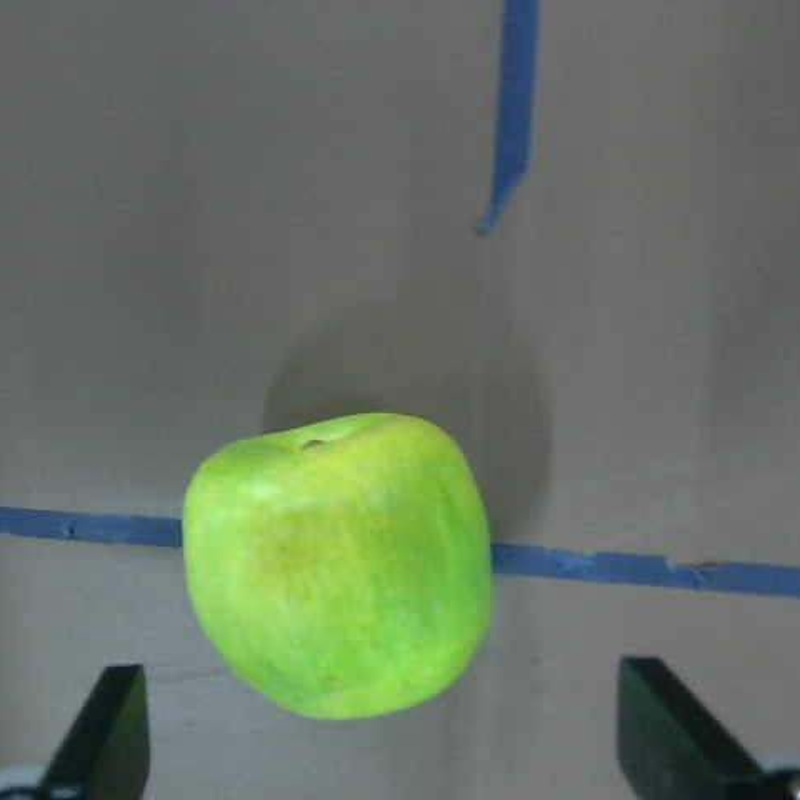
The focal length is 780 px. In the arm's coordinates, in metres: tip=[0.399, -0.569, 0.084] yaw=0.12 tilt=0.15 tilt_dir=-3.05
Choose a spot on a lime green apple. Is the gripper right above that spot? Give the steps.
Lime green apple: at (335, 564)
Spot straight below the gripper: (385, 626)
Gap right in the picture ~ -0.011 m
Gap up in the picture ~ 0.015 m
Picture right, in the arm's axes = (cos(yaw), sin(yaw)) = (cos(0.12), sin(0.12)) = (0.993, 0.120)
Picture up, in the arm's axes = (-sin(yaw), cos(yaw)) = (-0.120, 0.993)
Move = gap right * picture right + gap up * picture up = -0.011 * (0.993, 0.120) + 0.015 * (-0.120, 0.993) = (-0.013, 0.014) m
New position = tip + move = (0.399, -0.569) + (-0.013, 0.014) = (0.386, -0.555) m
Distance to move = sqrt((-0.013)**2 + 0.014**2) = 0.019 m
Lined up (within 0.02 m)? 0.019 < 0.02, so yes
